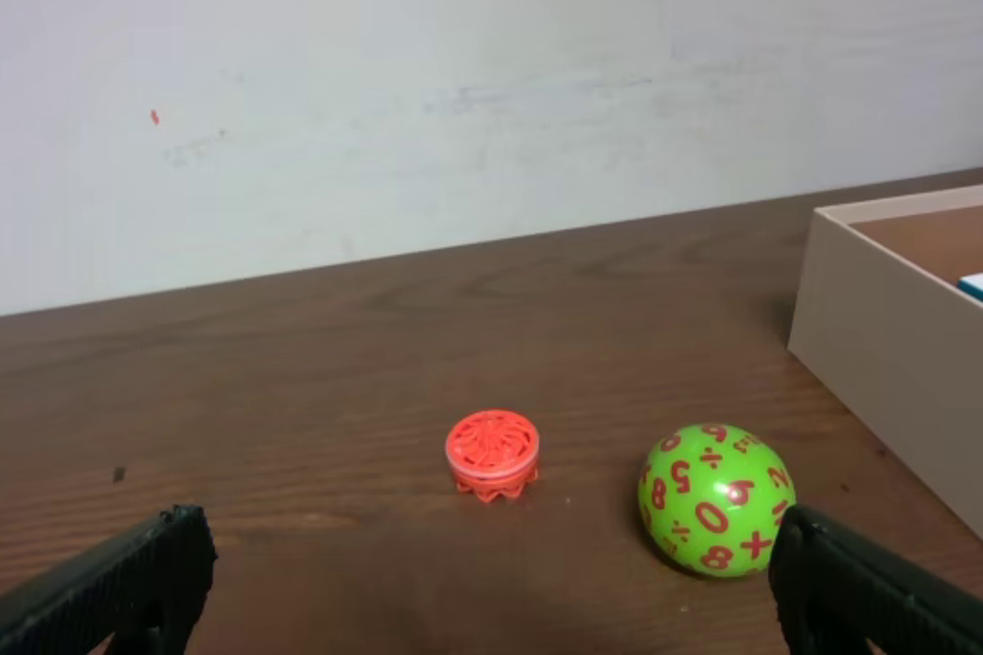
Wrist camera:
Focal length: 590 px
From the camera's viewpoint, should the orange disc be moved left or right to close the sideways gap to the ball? Right.
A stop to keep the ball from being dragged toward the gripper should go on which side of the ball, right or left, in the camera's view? Left.
